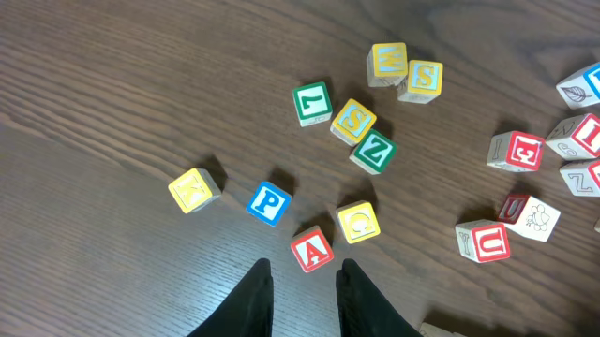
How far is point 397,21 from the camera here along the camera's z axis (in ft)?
1.007

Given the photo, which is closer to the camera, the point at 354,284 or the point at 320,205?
the point at 354,284

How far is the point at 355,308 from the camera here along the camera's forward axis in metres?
0.067

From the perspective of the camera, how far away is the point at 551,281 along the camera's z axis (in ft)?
0.951

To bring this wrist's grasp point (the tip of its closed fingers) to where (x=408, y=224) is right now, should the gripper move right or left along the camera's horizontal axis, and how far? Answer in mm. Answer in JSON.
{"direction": "right", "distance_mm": 104}

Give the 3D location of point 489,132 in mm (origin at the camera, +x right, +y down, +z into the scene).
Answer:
(185, -36, 299)

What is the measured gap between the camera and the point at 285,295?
0.961 feet

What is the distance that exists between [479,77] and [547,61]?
70mm

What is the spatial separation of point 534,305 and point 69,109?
0.499 m

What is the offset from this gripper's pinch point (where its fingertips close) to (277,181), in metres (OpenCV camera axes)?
(-0.024, -0.022, 0.204)

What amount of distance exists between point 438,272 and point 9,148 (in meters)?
0.445

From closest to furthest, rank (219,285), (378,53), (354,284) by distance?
(354,284)
(378,53)
(219,285)

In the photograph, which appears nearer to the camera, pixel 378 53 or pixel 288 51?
pixel 378 53

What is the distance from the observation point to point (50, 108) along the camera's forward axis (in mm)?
308

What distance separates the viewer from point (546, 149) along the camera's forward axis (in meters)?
0.297

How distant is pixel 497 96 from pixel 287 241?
25.2cm

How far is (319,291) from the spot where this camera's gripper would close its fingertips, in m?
0.215

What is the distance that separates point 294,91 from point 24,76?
0.282 meters

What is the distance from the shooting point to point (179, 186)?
0.885ft

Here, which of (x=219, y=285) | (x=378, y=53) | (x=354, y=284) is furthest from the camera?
(x=219, y=285)

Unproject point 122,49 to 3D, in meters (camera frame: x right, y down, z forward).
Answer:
(-0.185, -0.123, 0.310)

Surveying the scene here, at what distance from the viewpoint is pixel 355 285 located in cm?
7.4

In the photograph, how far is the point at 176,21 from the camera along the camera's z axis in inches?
12.25

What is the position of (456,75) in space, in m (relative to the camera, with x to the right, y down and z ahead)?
(0.154, -0.094, 0.303)

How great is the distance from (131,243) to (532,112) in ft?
1.368

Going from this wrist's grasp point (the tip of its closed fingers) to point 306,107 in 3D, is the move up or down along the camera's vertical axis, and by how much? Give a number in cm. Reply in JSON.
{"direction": "up", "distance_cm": 8.9}

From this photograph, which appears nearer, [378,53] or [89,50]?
[378,53]
